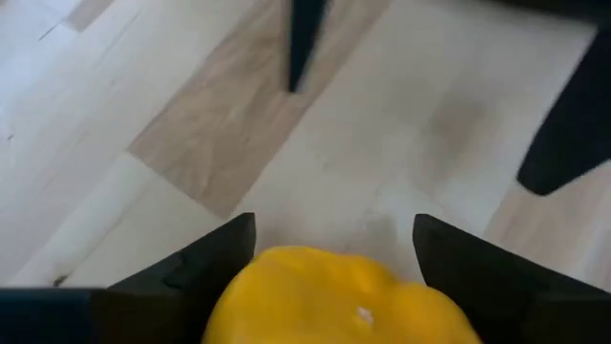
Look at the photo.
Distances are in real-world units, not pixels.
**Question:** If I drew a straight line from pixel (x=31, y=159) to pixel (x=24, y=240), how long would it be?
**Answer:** 2.9 centimeters

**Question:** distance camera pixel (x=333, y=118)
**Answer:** 12.7 centimeters

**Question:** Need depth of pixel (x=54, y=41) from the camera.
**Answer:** 12.0 centimeters

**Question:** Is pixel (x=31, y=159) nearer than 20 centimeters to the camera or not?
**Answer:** yes

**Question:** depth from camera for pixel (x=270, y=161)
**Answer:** 12.1 centimeters

